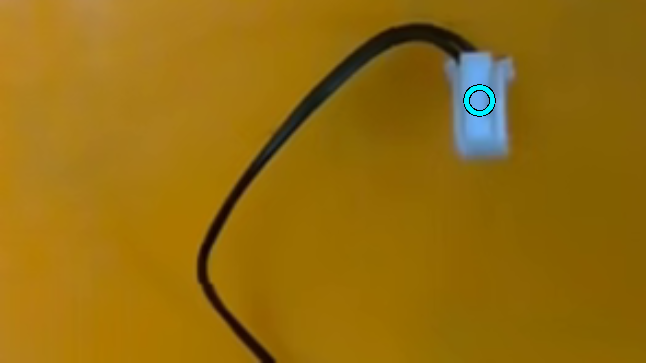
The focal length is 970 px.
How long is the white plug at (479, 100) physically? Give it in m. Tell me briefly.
Looks like 0.010 meters.
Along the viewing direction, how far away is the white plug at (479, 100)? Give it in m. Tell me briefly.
0.089 meters.
